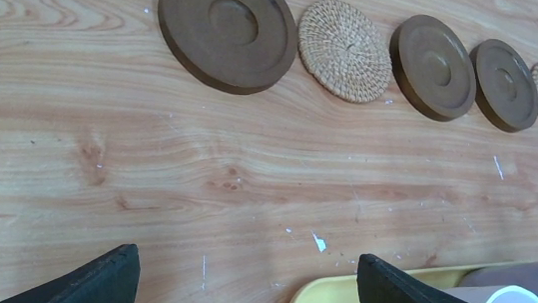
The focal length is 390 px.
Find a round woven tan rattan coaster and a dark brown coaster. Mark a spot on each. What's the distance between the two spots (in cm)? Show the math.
Round woven tan rattan coaster: at (340, 44), depth ~ 33.8 cm
Dark brown coaster: at (434, 74), depth ~ 38.4 cm
Gap across the image ~ 10.5 cm
Depth gap = 38.4 - 33.8 = 4.6 cm
Straight-line distance = sqrt(gap across the image**2 + depth gap**2) = sqrt(10.5**2 + 4.6**2) = 11.5 cm
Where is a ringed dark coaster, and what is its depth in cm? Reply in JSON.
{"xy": [228, 26], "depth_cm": 29.0}
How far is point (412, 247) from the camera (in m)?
0.332
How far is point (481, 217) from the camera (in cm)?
38.0
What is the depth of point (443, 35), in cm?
39.8
